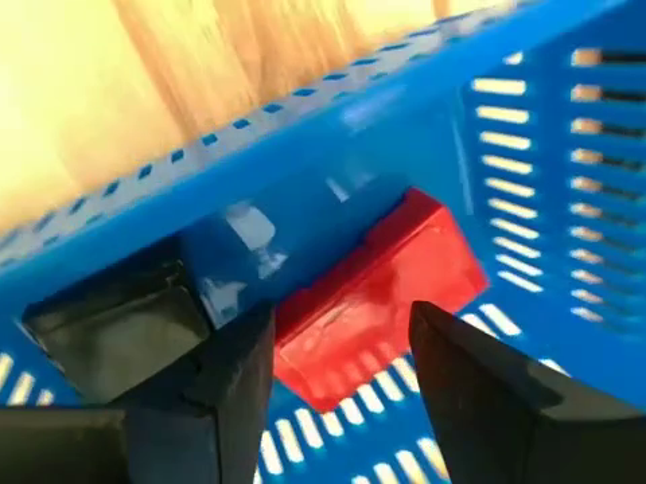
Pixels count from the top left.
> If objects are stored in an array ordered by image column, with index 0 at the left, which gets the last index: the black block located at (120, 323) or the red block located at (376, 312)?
the red block
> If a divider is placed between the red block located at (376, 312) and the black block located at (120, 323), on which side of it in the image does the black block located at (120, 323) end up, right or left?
left
